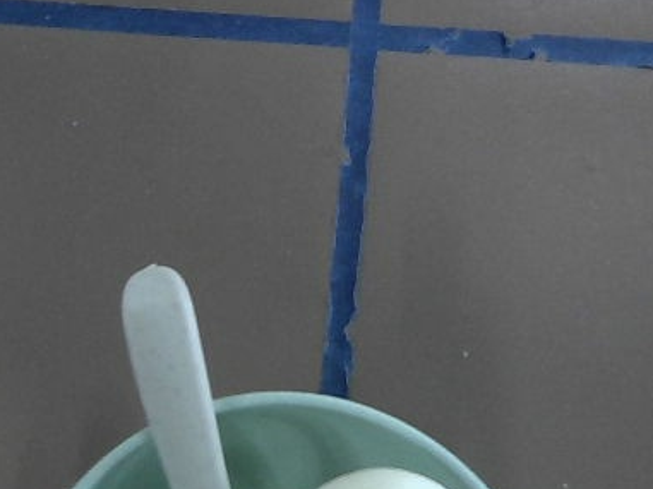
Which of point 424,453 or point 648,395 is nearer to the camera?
point 424,453

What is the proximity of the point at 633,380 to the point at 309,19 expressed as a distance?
16.4 cm

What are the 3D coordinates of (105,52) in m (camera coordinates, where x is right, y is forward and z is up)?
(-0.079, 0.281, 0.069)

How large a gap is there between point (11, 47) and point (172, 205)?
0.084 m

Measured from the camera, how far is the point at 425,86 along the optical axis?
0.904 feet

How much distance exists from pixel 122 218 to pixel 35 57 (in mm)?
69

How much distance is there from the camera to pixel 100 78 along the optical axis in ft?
0.917

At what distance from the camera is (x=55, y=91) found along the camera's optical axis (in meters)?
0.279

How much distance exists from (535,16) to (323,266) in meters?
0.116

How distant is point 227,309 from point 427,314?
6.7 cm

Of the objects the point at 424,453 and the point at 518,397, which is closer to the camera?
the point at 424,453

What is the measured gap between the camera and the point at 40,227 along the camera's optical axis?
0.271 metres

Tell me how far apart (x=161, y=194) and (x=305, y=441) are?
0.324 feet

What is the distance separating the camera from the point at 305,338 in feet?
0.859

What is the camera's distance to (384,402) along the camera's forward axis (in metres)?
0.258

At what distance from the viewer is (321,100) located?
276 millimetres

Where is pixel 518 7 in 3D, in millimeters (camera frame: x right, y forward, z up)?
(68, 279, 83)

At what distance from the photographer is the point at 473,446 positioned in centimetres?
25.5

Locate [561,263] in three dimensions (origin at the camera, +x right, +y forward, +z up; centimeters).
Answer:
(7.8, 26.4, -0.6)

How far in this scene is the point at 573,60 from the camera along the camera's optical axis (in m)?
0.276

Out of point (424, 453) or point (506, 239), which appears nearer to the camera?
point (424, 453)
